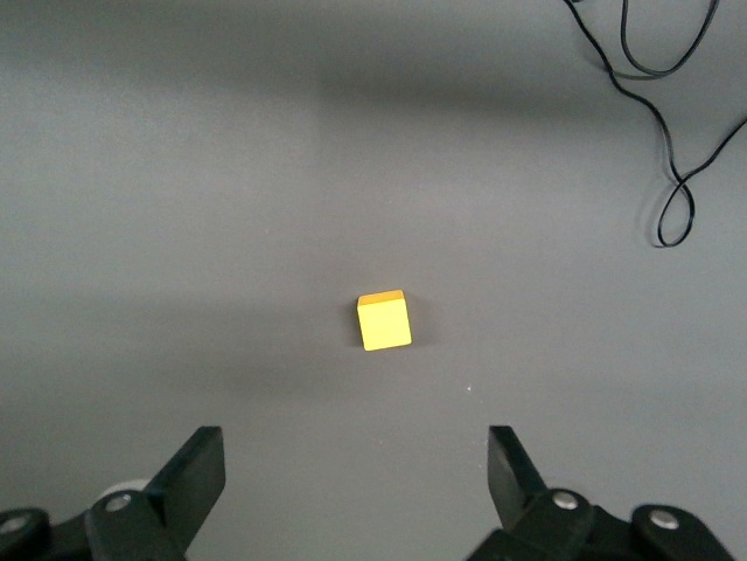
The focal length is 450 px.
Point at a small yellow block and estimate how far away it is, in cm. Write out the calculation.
Position in the image: (382, 312)
Edge pixels: (379, 294), (388, 347)
Size in the image = sqrt((388 - 379)^2 + (347 - 294)^2) = 54 px
Physical size: about 5.7 cm
Distance = focal length * physical size / size in the image = 450 * 5.7 / 54 = 47.5 cm
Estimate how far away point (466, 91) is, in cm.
48.2
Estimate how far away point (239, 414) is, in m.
0.544
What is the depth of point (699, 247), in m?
0.514
